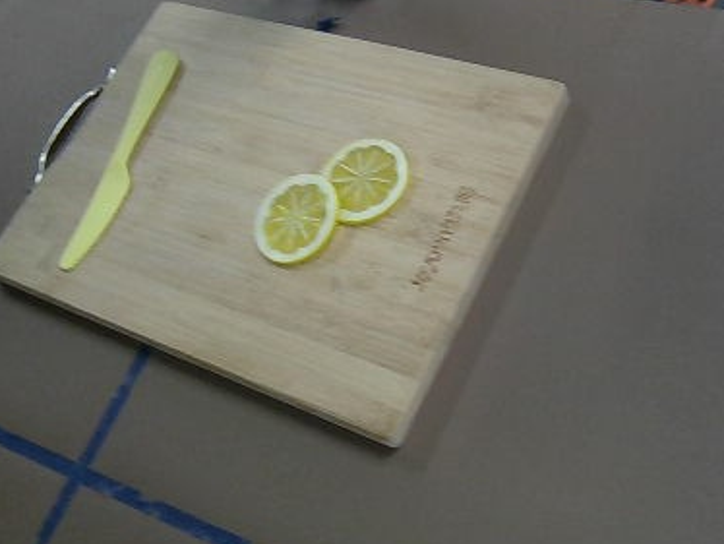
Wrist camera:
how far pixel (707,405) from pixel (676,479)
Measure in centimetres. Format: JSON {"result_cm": 4.1}
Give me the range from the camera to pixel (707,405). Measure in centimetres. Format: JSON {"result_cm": 42.7}
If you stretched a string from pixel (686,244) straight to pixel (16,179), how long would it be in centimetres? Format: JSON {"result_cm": 48.1}
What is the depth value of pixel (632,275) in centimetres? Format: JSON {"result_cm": 47.5}
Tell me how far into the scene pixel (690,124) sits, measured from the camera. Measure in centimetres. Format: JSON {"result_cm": 50.8}
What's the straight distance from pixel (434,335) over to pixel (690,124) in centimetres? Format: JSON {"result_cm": 19.4}
